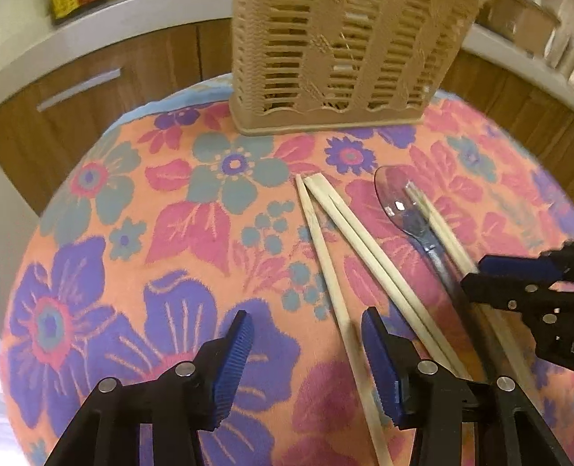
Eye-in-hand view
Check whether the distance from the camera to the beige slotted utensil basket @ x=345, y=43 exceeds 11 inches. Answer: no
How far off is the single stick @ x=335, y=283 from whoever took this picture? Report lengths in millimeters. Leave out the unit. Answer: 138
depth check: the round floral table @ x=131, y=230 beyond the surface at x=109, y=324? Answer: yes
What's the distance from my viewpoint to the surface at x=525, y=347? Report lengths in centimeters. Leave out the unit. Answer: 12.2
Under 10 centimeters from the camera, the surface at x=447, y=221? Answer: no
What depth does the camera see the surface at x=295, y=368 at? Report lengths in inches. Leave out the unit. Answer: 4.6
